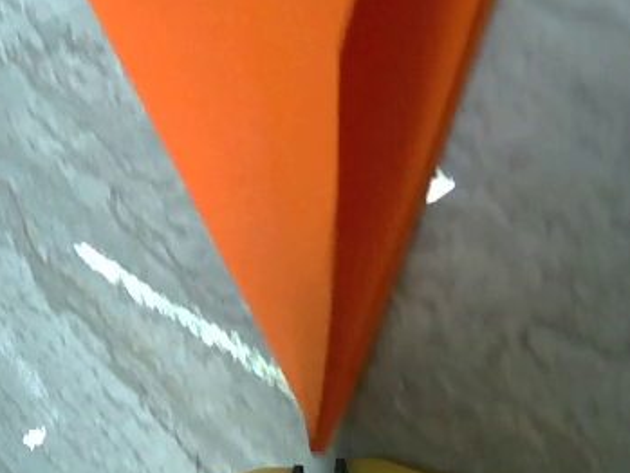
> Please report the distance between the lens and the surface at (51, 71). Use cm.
9.5 cm.
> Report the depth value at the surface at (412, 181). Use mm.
71 mm.
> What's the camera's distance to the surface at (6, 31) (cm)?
9.7 cm.
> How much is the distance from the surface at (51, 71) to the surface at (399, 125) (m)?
0.052 m.
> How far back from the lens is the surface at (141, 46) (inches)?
3.3 in.
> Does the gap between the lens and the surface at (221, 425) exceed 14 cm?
No.
